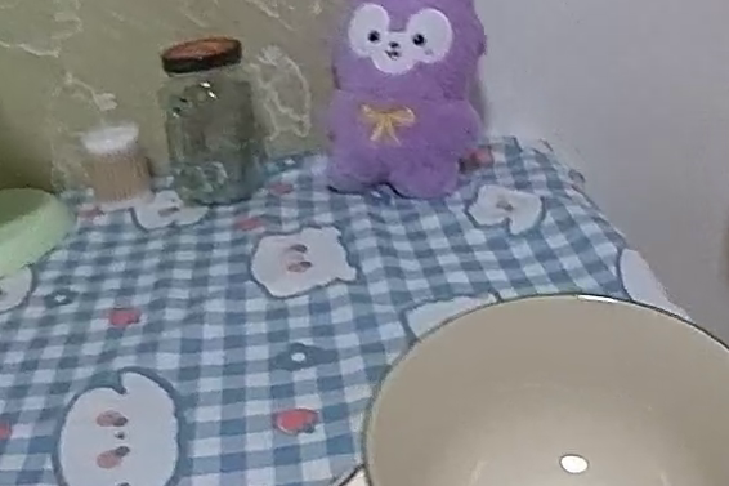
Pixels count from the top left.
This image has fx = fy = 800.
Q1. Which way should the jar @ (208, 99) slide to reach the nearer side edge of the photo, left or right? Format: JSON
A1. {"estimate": "left"}

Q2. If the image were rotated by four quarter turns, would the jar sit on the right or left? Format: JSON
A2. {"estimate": "left"}

